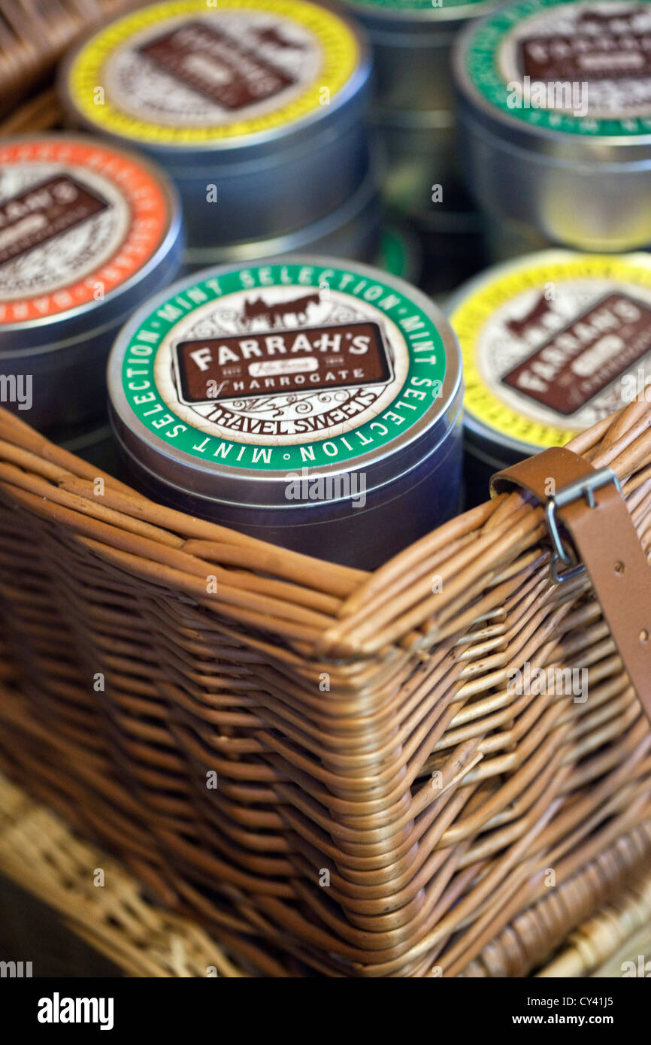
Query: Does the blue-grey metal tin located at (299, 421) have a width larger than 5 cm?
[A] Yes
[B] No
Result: [A]
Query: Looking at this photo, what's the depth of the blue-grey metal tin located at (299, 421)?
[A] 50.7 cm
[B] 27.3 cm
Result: [A]
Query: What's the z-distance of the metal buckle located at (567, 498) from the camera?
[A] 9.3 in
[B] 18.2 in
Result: [B]
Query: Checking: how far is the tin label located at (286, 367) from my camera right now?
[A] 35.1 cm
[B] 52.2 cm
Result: [B]
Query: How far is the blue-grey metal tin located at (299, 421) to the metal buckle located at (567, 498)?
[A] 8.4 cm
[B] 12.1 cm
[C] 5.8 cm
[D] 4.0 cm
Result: [A]
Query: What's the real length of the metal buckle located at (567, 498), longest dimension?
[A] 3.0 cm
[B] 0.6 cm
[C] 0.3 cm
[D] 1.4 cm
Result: [A]
